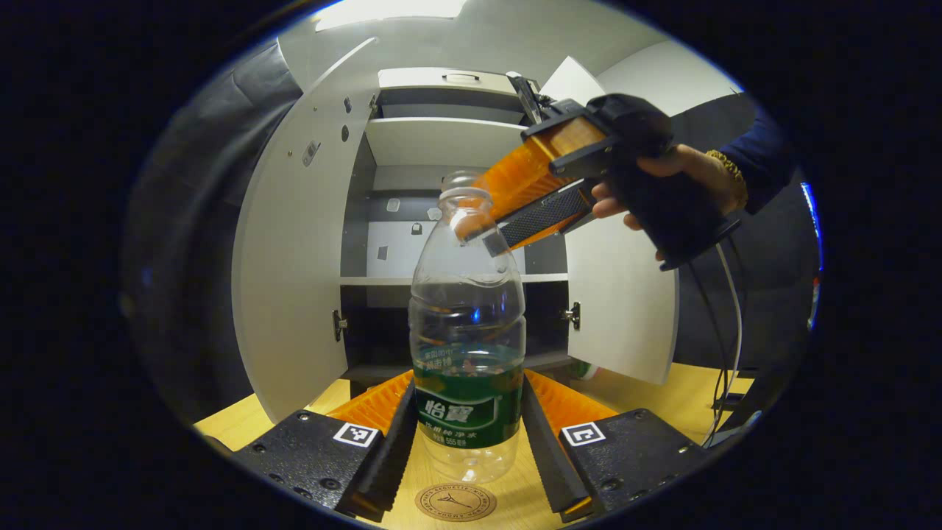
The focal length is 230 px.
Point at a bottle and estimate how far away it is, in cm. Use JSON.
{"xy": [466, 304], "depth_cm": 10.7}
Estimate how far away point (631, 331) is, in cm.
28.8
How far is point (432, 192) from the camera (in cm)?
68.0
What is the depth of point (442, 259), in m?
0.114
